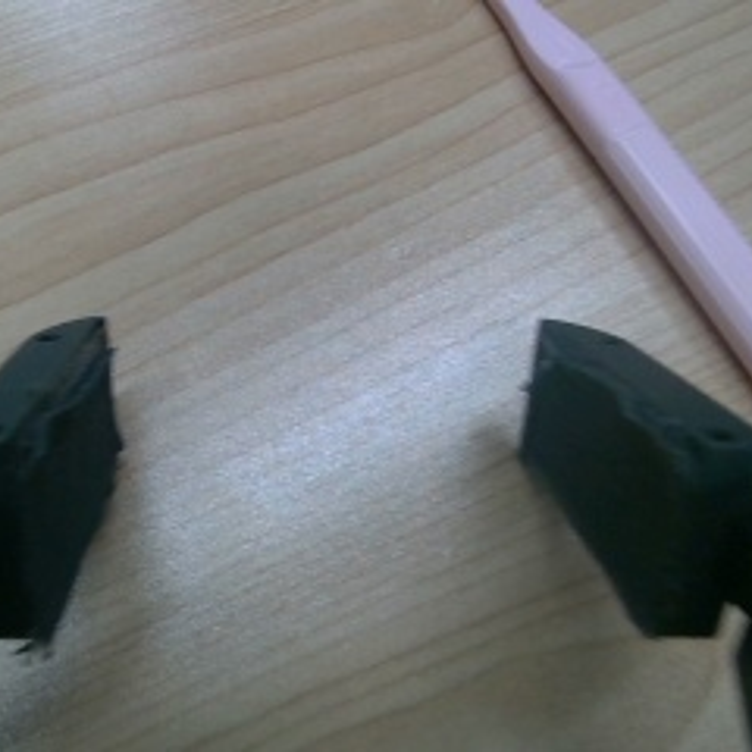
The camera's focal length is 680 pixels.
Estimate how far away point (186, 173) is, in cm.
13.1
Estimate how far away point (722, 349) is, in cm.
11.7
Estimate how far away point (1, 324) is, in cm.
11.7
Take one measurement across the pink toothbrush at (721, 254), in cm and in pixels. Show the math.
Actual size ≈ 1.3 cm
Edges: (687, 282), (741, 239)
Size in pixels = √((741 − 687)² + (282 − 239)²) = 69 px
